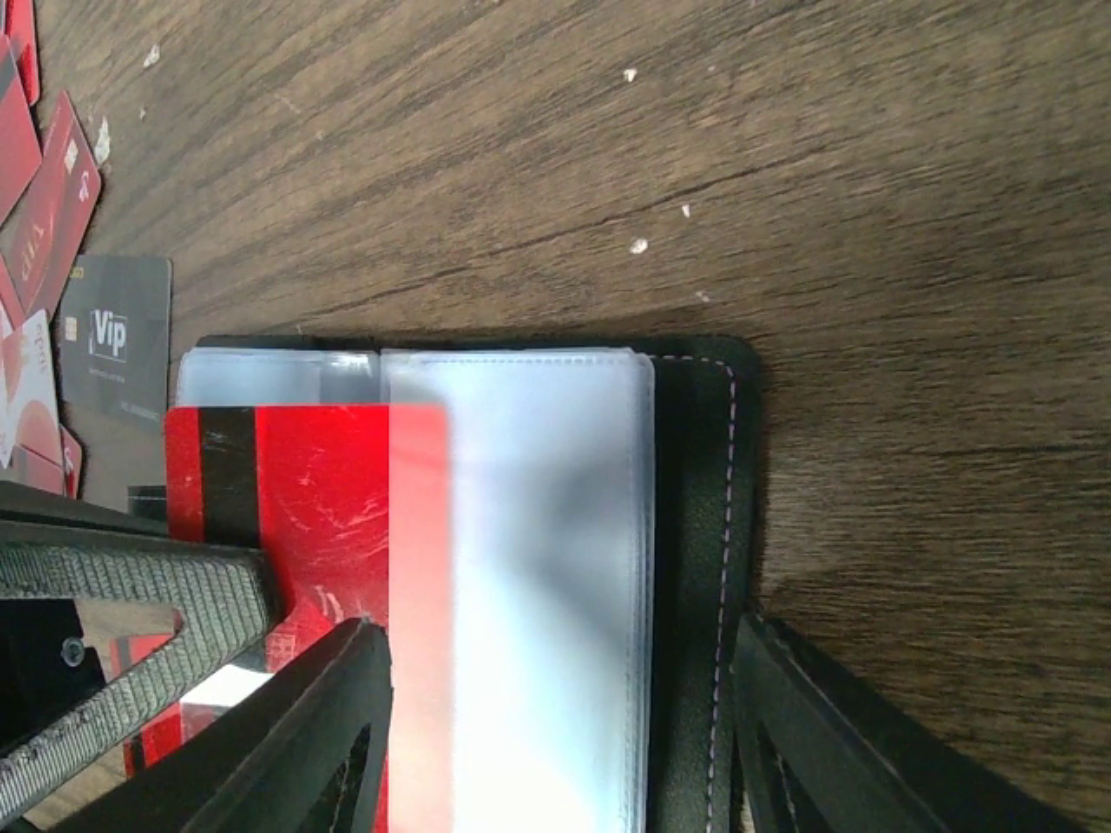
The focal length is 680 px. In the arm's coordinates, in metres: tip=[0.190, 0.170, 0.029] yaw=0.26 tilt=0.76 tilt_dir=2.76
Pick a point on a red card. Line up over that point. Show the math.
Red card: pixel (63, 191)
Spot straight below the gripper: (592, 646)
Gap right in the picture ~ -0.236 m
Gap up in the picture ~ 0.113 m
Picture right, in the arm's axes = (cos(yaw), sin(yaw)) = (cos(0.26), sin(0.26)) = (0.966, 0.257)
Picture up, in the arm's axes = (-sin(yaw), cos(yaw)) = (-0.257, 0.966)
Move = gap right * picture right + gap up * picture up = -0.236 * (0.966, 0.257) + 0.113 * (-0.257, 0.966) = (-0.257, 0.049) m
New position = tip + move = (0.190, 0.170) + (-0.257, 0.049) = (-0.067, 0.219) m
Distance to move = sqrt((-0.257)**2 + 0.049**2) = 0.262 m
Lined up already (within 0.02 m)? 0.262 >= 0.02, so no
